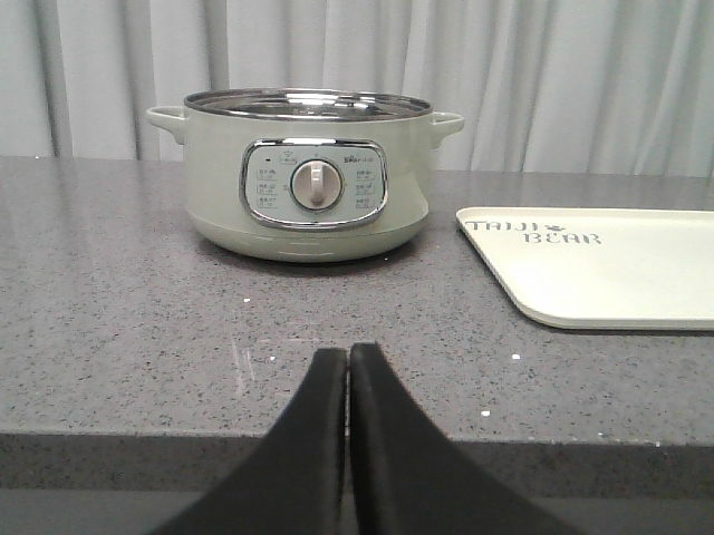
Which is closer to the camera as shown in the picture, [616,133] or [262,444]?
[262,444]

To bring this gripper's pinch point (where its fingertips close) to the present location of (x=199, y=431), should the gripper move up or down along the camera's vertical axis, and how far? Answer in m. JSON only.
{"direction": "down", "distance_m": 0.069}

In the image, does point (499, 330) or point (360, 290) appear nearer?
point (499, 330)

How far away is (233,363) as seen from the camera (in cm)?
34.9

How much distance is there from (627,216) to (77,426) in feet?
1.95

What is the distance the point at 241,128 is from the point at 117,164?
49.2 cm

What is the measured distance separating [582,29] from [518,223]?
0.39 m

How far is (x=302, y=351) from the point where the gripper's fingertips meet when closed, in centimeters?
24.8

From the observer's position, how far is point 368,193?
0.45 m

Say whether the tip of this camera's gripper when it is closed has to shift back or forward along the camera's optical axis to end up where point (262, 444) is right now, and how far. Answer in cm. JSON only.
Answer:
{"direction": "back", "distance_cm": 4.1}

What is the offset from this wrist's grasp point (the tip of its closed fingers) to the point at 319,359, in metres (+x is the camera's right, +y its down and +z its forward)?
(-0.005, -0.008, -0.014)

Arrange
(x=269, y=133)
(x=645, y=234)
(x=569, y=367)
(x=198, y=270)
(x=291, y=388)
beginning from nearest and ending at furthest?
1. (x=291, y=388)
2. (x=569, y=367)
3. (x=269, y=133)
4. (x=198, y=270)
5. (x=645, y=234)

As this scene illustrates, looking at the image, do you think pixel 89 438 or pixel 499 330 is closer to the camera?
pixel 89 438

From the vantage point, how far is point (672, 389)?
1.105ft

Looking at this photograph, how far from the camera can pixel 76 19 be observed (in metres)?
0.81

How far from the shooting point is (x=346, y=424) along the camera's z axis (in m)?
0.10

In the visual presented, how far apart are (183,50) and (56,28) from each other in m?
0.20

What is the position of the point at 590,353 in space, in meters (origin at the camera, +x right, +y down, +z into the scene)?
(0.166, 0.074, 0.372)

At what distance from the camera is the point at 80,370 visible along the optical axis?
0.34 meters

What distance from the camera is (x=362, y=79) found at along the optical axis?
2.790 feet

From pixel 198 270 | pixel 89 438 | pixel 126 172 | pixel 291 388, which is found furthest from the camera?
pixel 126 172

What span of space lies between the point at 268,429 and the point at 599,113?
78.9cm

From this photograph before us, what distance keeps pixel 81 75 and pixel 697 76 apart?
945 mm

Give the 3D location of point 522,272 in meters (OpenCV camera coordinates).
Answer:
(0.157, 0.026, 0.482)

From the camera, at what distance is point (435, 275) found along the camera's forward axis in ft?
1.59

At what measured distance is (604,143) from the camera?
0.90 metres

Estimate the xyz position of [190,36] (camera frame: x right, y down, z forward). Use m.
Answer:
(-0.225, -0.306, 0.823)
